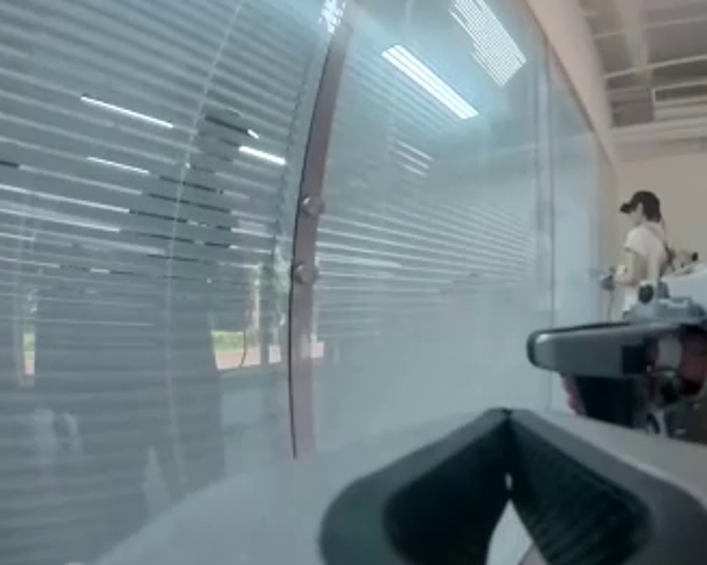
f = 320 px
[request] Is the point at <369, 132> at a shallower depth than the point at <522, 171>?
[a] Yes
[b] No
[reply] a
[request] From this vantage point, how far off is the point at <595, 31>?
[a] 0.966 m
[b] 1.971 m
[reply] b
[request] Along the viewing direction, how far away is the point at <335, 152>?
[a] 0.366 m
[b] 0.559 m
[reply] b
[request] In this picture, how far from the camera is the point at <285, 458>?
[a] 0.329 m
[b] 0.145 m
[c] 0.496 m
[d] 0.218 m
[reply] c
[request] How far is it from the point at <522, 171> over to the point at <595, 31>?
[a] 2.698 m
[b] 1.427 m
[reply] a
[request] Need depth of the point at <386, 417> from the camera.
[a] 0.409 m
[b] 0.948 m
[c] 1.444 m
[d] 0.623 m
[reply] d
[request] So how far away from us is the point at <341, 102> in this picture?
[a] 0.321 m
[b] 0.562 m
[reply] b
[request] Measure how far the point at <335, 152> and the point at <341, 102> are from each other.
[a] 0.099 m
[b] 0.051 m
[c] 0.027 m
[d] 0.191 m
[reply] a
